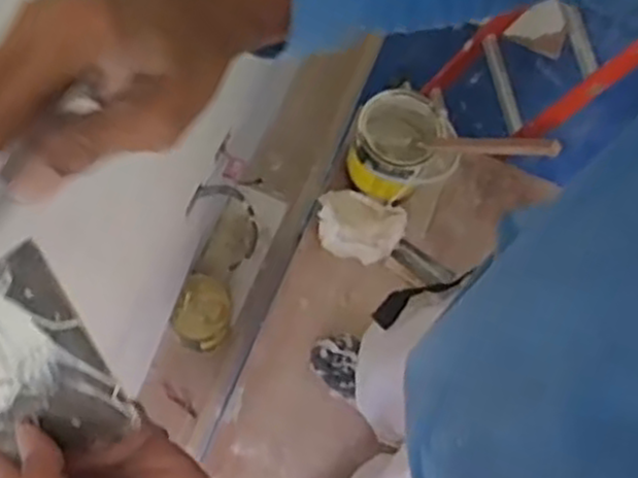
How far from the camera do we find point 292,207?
2.444 meters

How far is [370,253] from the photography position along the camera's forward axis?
5.569ft

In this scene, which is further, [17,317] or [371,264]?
[371,264]

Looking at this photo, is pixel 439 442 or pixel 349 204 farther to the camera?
pixel 349 204

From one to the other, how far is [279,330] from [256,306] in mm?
813

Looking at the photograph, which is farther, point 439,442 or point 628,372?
point 439,442

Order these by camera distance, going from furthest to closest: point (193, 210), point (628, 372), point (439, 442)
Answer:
point (193, 210) → point (439, 442) → point (628, 372)

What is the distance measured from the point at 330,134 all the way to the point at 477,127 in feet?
1.733

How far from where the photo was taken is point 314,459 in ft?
5.038

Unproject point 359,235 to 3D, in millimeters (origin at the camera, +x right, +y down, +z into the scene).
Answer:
(88, -8, 1710)

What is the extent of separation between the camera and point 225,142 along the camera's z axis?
1.775 m

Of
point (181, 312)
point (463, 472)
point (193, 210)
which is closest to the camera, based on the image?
point (463, 472)

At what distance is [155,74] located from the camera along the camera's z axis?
305 millimetres

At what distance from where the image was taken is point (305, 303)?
166.7 cm

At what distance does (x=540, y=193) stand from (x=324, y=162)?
3.426 ft

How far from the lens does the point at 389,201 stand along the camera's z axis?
67.99 inches

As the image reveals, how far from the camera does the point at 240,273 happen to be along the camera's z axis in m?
2.445

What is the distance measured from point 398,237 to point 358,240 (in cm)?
9.2

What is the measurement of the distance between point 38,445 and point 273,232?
7.032 feet

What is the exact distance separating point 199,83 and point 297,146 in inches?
94.26

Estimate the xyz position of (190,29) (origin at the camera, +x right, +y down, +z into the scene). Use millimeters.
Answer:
(-53, -86, 318)

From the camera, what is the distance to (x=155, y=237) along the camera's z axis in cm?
176.3

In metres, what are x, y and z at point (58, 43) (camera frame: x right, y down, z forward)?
(-0.093, -0.069, 0.274)
